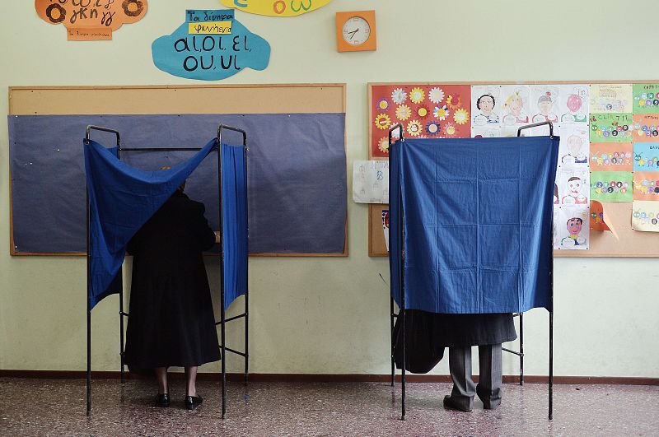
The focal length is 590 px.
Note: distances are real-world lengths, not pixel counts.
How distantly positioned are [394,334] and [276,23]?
214cm

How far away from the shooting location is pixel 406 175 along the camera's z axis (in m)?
3.15

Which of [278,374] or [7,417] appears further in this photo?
[278,374]

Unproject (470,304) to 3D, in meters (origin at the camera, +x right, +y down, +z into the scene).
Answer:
(0.75, 0.46, 3.12)

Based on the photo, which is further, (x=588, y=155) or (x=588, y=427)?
(x=588, y=155)

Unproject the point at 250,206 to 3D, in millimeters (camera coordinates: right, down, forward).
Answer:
(-523, -76, 3883)

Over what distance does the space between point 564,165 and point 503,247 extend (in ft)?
3.40

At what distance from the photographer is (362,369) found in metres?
3.89

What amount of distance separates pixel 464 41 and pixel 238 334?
2.43 m

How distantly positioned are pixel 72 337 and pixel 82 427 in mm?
996

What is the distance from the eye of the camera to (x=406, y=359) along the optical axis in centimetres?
343

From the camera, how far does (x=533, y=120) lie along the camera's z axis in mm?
3822

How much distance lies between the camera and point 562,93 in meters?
3.81

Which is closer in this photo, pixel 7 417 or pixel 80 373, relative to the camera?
pixel 7 417

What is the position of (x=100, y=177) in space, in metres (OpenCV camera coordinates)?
(-1.26, -0.23, 3.25)

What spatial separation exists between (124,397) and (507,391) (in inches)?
92.9

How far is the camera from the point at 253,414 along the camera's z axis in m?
3.32

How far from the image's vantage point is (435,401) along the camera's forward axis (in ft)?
11.6

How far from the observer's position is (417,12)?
12.6 feet

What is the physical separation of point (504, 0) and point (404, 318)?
217 cm

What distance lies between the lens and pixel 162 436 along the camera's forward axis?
118 inches
